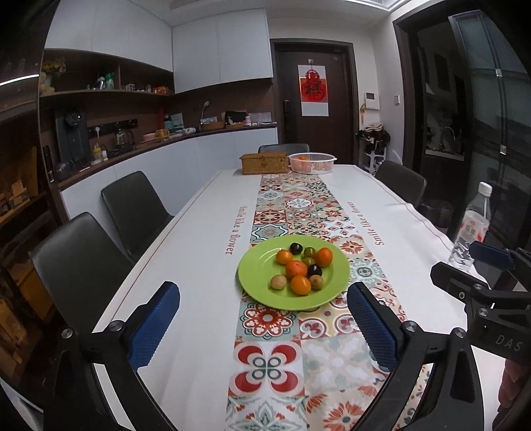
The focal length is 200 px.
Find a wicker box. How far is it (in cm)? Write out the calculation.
Position in the image: (262, 162)
Edge pixels: (242, 164), (288, 162)
Size in the image = √((288 − 242)² + (164 − 162)²) = 46 px
Actual size ≈ 25.0 cm
Depth = focal length × actual size / size in the image = 200 × 25.0 / 46 = 108.7 cm
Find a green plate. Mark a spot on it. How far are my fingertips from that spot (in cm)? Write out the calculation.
Where the fingertips would meet: pixel (262, 278), depth ≈ 13.1 cm
Green plate: pixel (257, 268), depth ≈ 41.0 cm
Ahead = object depth − fingertip depth = 41.0 − 13.1 = 27.9 cm
Right of the fingertips ≈ -1.2 cm
Down from the fingertips ≈ 5.4 cm
Distance = √(ahead² + right² + down²) = √(27.9² + (-1.2)² + 5.4²) = 28.4 cm
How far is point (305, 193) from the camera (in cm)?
78.8
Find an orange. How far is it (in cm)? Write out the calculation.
Position in the image: (299, 283)
Edge pixels: (292, 278), (309, 292)
Size in the image = √((309 − 292)² + (292 − 278)²) = 22 px
Actual size ≈ 3.8 cm
Depth = focal length × actual size / size in the image = 200 × 3.8 / 22 = 34.5 cm
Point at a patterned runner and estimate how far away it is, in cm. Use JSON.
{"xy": [307, 370], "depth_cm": 22.3}
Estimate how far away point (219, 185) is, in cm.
98.2
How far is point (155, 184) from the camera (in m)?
1.294
